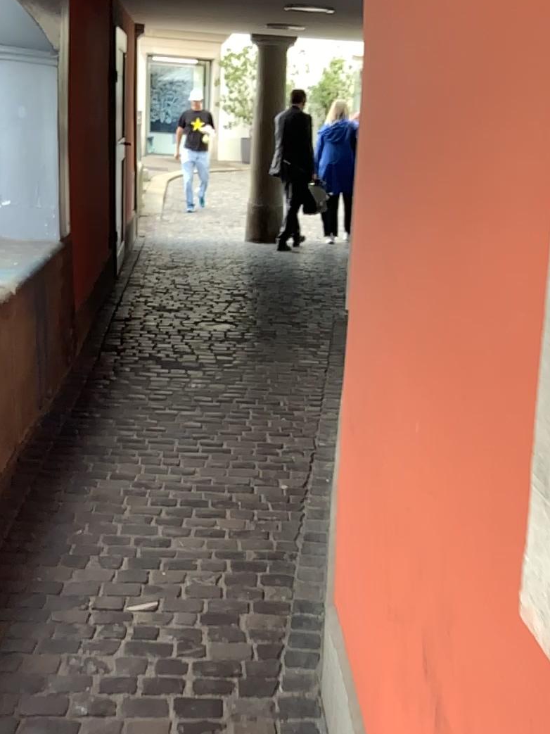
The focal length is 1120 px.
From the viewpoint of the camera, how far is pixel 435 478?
1.54 meters

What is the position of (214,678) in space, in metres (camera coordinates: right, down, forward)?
(-0.14, 0.72, 2.58)

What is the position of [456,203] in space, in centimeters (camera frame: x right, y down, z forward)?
(24, -22, 150)

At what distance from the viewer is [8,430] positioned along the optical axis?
4.00m

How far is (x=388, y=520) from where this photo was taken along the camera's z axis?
183 cm

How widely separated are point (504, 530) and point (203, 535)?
2323 millimetres

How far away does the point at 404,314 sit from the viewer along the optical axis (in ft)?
5.81

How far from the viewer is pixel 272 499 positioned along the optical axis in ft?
12.6

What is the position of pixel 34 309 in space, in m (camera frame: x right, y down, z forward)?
(-0.96, -0.23, 4.58)

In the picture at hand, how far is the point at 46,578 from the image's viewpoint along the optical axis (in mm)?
3081

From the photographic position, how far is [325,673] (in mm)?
2526

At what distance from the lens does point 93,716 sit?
2.39 meters

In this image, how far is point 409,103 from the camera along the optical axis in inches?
68.9
